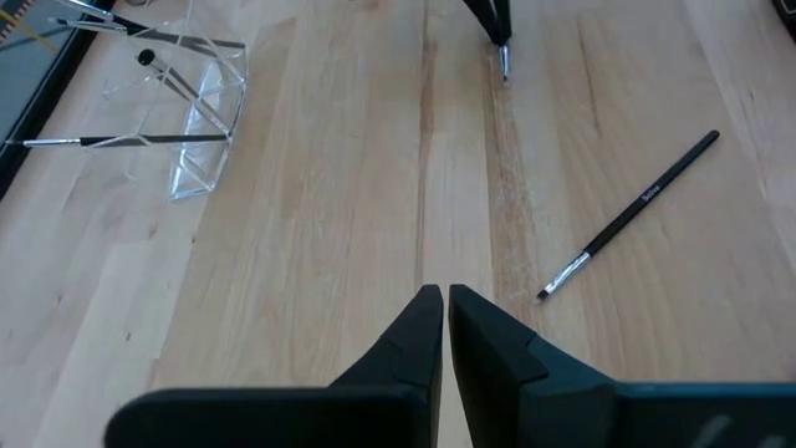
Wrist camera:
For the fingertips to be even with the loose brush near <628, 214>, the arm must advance 11 cm.
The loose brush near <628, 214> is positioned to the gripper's right.
